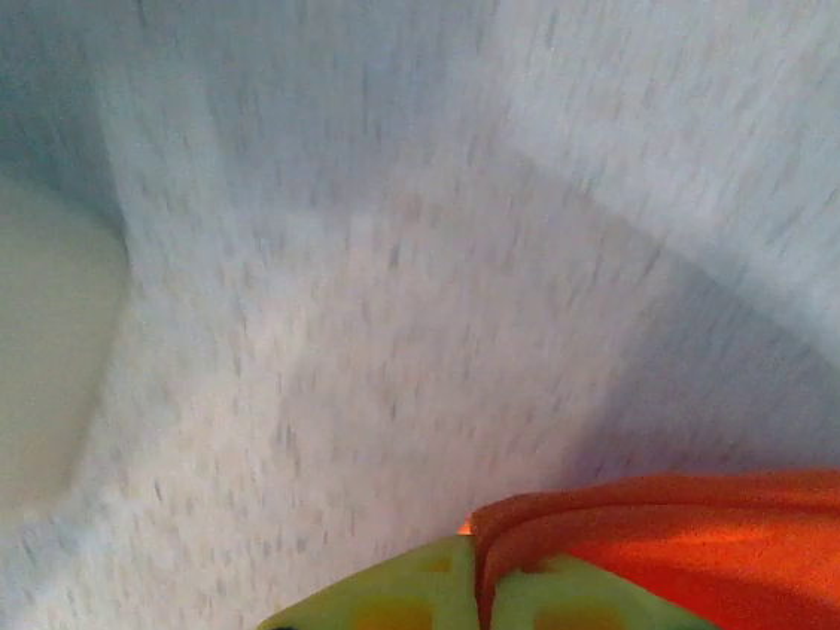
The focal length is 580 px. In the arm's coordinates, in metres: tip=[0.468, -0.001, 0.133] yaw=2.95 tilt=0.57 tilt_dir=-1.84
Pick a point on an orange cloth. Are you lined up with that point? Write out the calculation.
Orange cloth: at (745, 581)
Going straight down, the gripper lands at: (471, 481)
Gap right in the picture ≈ 0.089 m
Gap up in the picture ≈ -0.031 m
Picture right, in the arm's axes = (cos(yaw), sin(yaw)) = (cos(2.95), sin(2.95)) = (-0.982, 0.190)
Picture up, in the arm's axes = (-sin(yaw), cos(yaw)) = (-0.190, -0.982)
Move = gap right * picture right + gap up * picture up = 0.089 * (-0.982, 0.190) + (-0.031) * (-0.190, -0.982) = (-0.082, 0.047) m
New position = tip + move = (0.468, -0.001) + (-0.082, 0.047) = (0.386, 0.046) m
Distance to move = sqrt((-0.082)^2 + 0.047^2) = 0.095 m
Lined up (within 0.02 m)? 0.095 >= 0.02, so no
